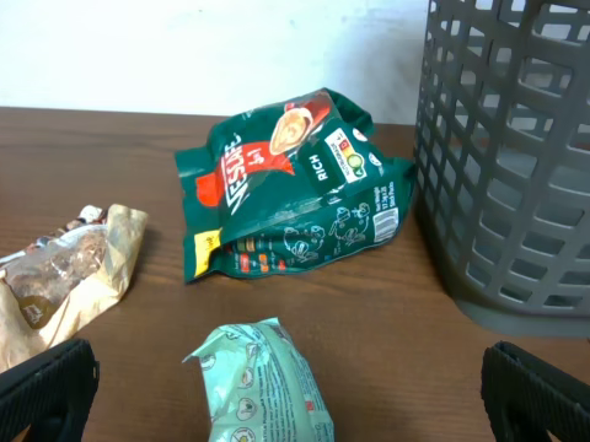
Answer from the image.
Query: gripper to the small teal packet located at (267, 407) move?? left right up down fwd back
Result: Left: 0.010m; down: 0.101m; forward: 0.069m
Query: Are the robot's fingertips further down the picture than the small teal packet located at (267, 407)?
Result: No
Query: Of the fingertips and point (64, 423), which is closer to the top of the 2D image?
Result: The fingertips
